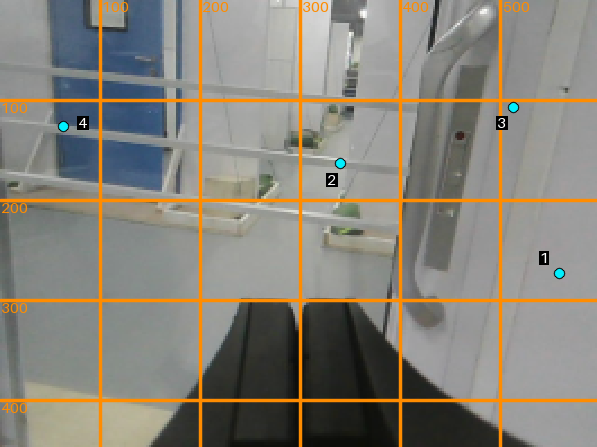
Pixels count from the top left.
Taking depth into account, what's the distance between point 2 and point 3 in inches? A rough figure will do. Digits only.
7

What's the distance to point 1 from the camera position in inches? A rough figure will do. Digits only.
19

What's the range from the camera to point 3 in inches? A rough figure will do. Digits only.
18

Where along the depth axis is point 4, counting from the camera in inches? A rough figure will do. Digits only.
22

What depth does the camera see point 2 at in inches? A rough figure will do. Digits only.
20

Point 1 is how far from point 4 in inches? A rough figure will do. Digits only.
23

